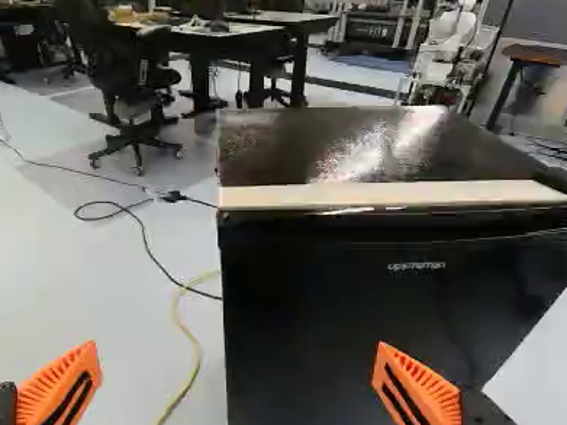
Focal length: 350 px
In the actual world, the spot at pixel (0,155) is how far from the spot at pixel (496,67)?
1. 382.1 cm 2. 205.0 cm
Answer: 1. 382.1 cm
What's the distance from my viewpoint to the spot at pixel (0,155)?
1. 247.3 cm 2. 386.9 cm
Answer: 1. 247.3 cm
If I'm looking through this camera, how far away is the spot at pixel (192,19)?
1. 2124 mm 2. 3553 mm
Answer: 1. 2124 mm
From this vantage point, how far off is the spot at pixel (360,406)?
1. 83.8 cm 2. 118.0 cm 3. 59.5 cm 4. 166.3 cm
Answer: 3. 59.5 cm
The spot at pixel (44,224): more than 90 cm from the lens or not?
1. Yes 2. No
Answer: 1. Yes
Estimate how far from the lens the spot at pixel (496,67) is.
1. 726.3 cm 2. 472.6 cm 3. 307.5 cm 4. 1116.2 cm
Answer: 3. 307.5 cm
